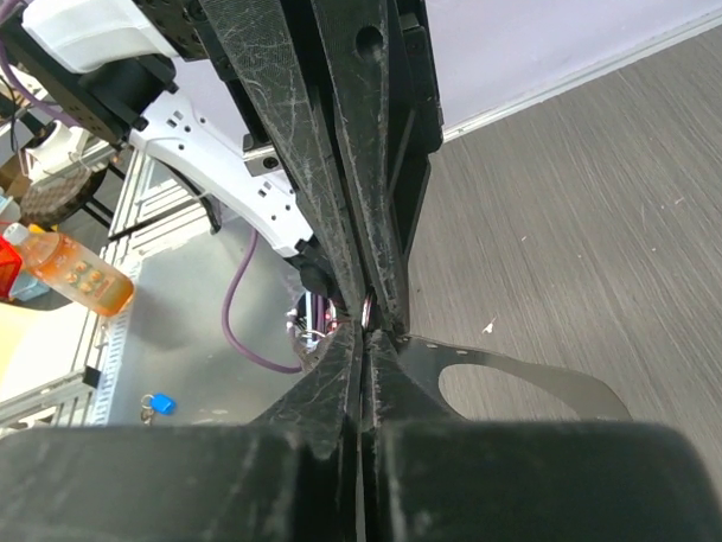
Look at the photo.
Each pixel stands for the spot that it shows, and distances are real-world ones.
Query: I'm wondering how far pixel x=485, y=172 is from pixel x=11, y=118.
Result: Looks like 63.6 cm.
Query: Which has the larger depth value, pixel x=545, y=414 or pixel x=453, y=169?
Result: It would be pixel x=453, y=169.
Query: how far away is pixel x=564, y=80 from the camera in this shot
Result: Close to 72.4 cm.
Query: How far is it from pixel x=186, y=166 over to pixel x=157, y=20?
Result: Just about 23.0 cm.
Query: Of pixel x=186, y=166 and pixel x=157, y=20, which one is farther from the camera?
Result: Pixel x=186, y=166, by depth.
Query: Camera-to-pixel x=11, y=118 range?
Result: About 68.6 cm from the camera.
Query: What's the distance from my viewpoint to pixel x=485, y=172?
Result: Looks like 69.1 cm.
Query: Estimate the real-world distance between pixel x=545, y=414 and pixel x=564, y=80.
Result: I'd say 48.8 cm.
